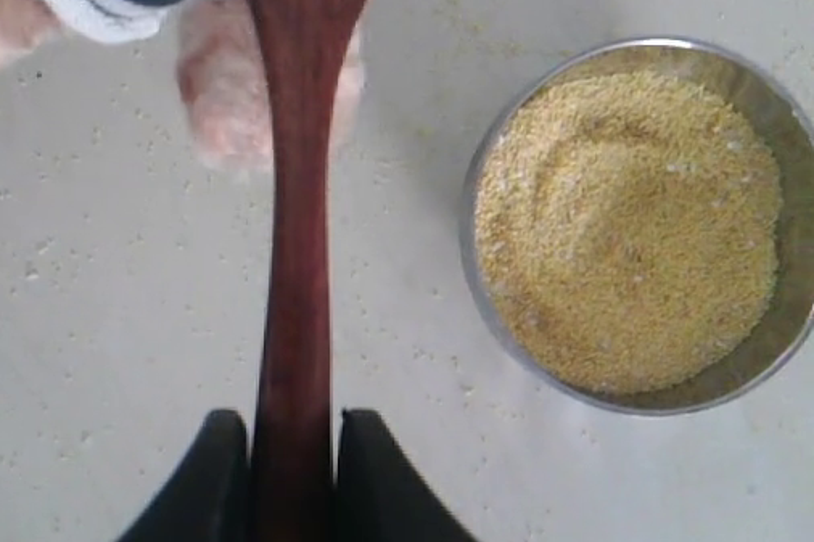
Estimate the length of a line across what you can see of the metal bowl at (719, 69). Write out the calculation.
True size ≈ 13.8 cm
Edge pixels: (637, 39), (637, 414)
Size in the image = 414 - 39 = 375 px
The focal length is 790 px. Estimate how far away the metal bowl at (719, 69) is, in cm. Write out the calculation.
Distance from the camera = focal length × true size / size in the image = 790 × 13.8 / 375 = 29.1 cm
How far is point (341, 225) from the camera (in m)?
0.352
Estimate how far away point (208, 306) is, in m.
0.347
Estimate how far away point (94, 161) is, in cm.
34.6
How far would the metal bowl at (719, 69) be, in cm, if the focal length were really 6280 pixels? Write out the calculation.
Distance from the camera = focal length × true size / size in the image = 6280 × 13.8 / 375 = 231.1 cm
